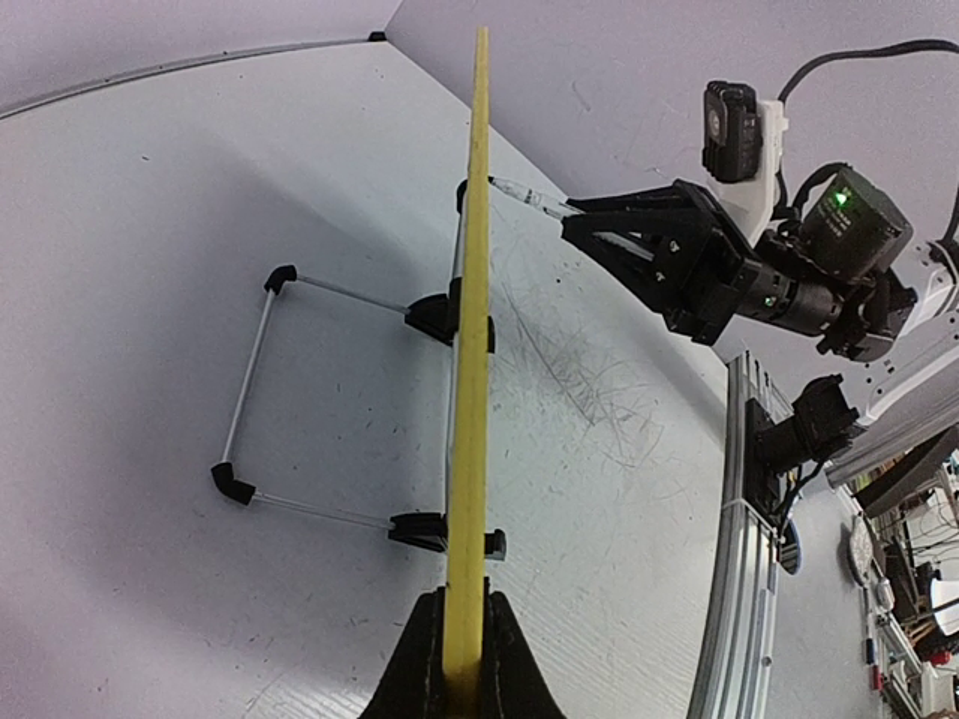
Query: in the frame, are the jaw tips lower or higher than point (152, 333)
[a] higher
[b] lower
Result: [b]
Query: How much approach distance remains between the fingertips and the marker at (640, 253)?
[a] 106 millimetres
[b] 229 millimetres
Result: [b]
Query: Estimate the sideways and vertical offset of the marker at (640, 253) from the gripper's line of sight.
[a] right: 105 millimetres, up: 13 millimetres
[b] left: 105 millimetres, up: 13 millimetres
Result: [a]
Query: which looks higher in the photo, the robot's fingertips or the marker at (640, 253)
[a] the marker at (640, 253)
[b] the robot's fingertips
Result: [a]
